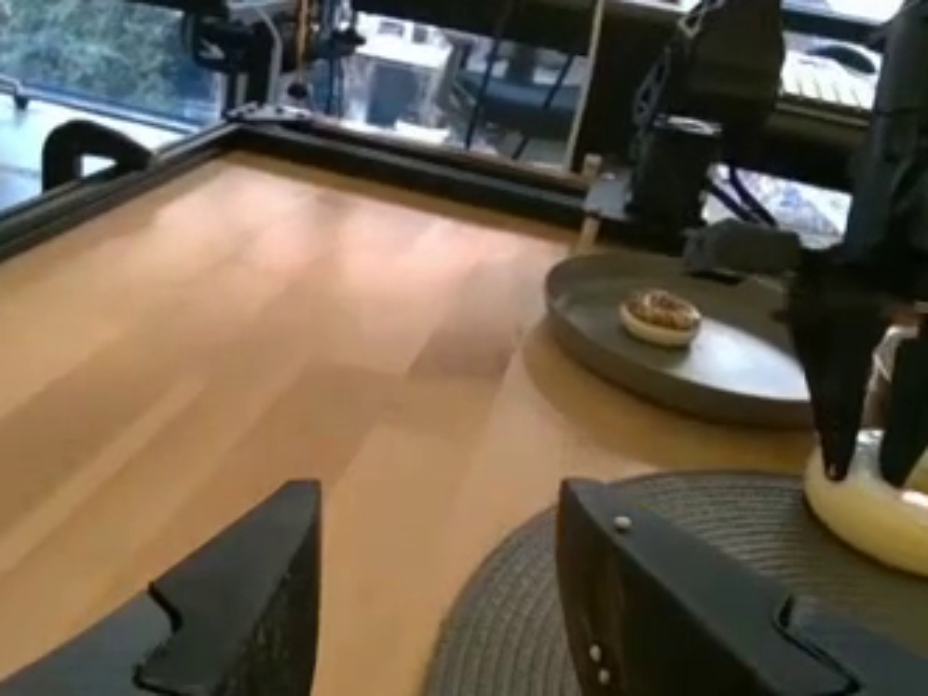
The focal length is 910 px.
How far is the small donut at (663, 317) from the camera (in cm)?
53.9
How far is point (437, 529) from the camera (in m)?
0.361
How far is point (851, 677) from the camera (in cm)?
6.1
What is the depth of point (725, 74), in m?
0.636
